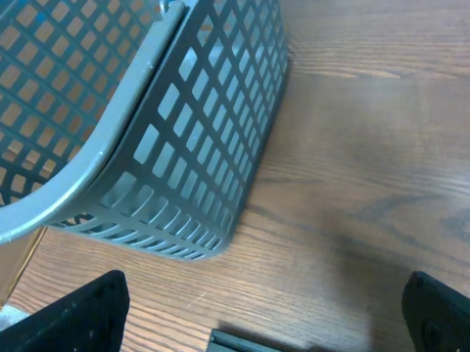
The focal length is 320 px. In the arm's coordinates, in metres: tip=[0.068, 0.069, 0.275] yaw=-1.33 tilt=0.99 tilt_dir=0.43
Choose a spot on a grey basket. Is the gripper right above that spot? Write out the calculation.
Grey basket: pixel (116, 93)
Spot straight below the gripper: (334, 333)
Offset right in the image ≈ -0.086 m
Offset up in the image ≈ 0.108 m
Image right, in the arm's axes = (cos(yaw), sin(yaw)) = (cos(-1.33), sin(-1.33)) = (0.238, -0.971)
Image up, in the arm's axes = (-sin(yaw), cos(yaw)) = (0.971, 0.238)
Move = offset right × image right + offset up × image up = -0.086 × (0.238, -0.971) + 0.108 × (0.971, 0.238) = (0.084, 0.109) m
Goal = tip + move = (0.068, 0.069) + (0.084, 0.109) = (0.152, 0.178) m
Distance to move = √(0.084² + 0.109²) = 0.138 m
Lined up (within 0.02 m)? 0.138 ≥ 0.02, so no
